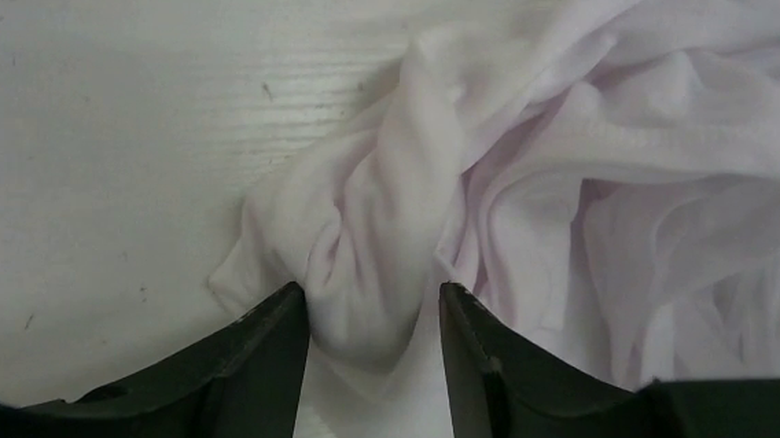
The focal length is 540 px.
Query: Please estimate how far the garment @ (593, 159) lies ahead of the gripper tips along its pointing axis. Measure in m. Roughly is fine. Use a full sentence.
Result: In the gripper's forward direction, the gap from the tips to the garment @ (593, 159) measures 0.03m.
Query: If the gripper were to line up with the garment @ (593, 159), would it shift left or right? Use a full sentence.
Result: To line up with the garment @ (593, 159), the gripper must shift right.
